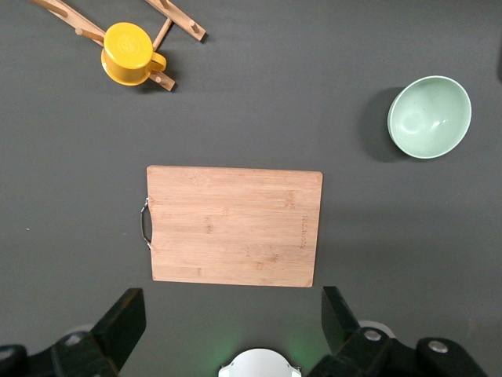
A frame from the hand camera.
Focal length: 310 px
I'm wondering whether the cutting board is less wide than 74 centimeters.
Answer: Yes
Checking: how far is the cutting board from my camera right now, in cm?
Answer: Estimated at 60.1 centimeters.
